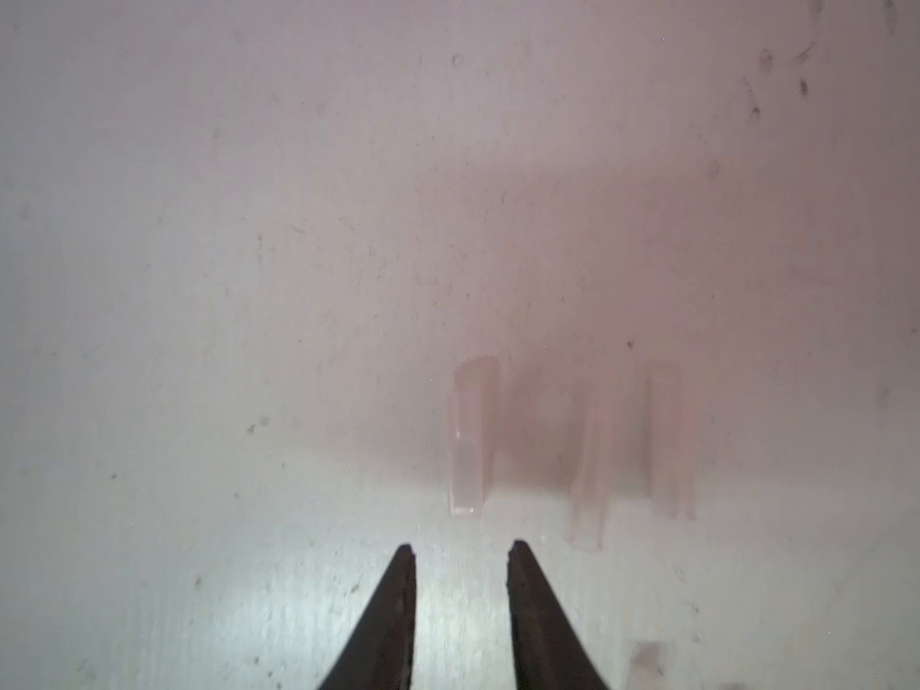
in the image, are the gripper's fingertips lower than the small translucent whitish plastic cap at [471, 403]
Yes.

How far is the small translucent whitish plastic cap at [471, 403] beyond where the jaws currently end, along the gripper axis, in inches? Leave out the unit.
2

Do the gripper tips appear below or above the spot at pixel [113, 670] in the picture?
Above.

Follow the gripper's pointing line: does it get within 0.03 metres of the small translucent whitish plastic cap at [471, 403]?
Yes.

